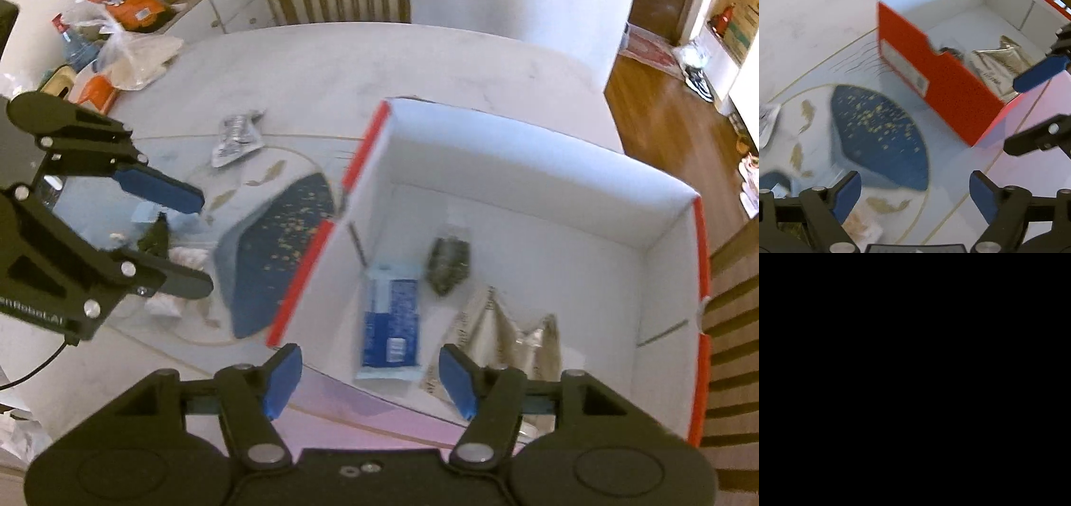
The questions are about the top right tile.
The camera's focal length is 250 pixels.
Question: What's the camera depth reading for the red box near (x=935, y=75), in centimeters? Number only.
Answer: 29.2

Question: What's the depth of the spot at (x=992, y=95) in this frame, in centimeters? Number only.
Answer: 23.5

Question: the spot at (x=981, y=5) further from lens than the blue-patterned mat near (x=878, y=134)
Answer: Yes.

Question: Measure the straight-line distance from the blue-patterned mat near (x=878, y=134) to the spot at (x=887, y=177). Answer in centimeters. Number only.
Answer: 5.7

